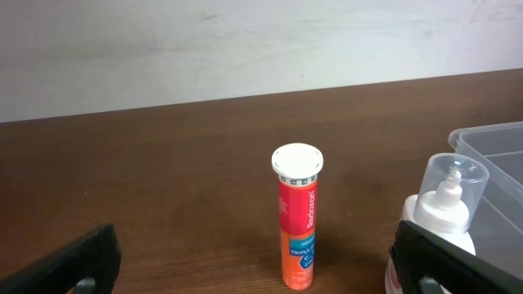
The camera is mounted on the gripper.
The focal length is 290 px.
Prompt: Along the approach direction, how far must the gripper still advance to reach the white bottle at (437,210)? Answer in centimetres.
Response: Looks like 7.6 cm.

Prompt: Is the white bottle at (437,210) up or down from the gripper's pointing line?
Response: The gripper should go down.

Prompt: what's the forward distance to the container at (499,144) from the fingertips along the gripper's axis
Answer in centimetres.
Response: 16.6 cm from the fingertips.

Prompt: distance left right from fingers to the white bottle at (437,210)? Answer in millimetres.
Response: I'd say 119 mm right.

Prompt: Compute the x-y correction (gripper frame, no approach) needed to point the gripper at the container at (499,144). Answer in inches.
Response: Move 9.0 in right and 2.0 in down.

